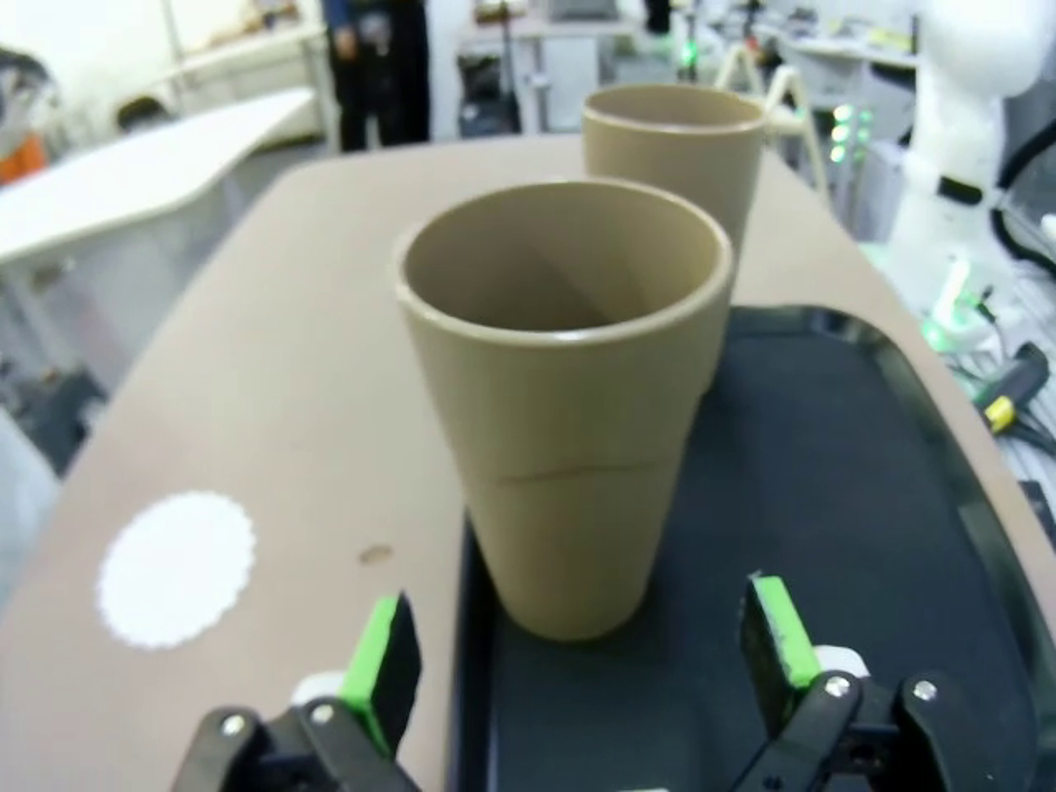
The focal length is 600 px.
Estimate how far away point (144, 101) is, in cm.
268.5
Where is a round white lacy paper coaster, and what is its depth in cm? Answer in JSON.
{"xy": [174, 573], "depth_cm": 26.7}
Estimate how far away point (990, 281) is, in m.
0.557
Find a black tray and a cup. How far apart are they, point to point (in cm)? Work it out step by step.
Black tray: pixel (827, 474), depth ≈ 28.3 cm
Cup: pixel (566, 304), depth ≈ 20.2 cm
Difference in the image plane ≈ 15.7 cm
Depth difference = 28.3 − 20.2 = 8.1 cm
Distance = √(difference in the image plane² + depth difference²) = √(15.7² + 8.1²) = 17.7 cm
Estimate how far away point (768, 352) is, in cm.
35.5
